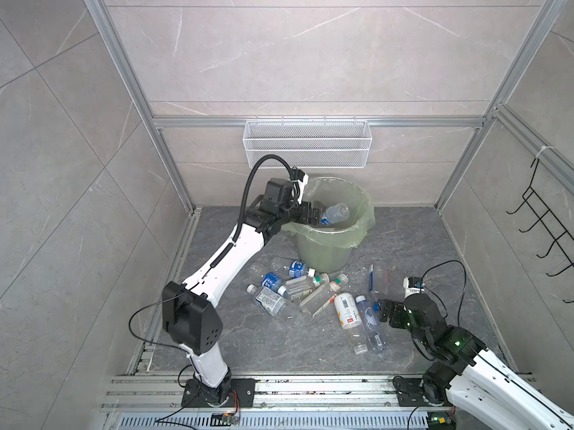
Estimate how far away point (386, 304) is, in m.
0.73
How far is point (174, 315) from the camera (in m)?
0.47
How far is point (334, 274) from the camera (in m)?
1.00
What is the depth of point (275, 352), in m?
0.83
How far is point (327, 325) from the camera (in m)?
0.88
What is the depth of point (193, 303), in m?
0.48
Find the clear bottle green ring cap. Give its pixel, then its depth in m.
(296, 289), 0.902 m
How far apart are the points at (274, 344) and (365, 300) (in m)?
0.34
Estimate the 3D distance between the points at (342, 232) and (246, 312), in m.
0.44
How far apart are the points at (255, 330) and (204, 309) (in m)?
0.48
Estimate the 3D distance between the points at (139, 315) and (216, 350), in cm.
48.6
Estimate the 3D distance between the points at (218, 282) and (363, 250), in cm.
72.0
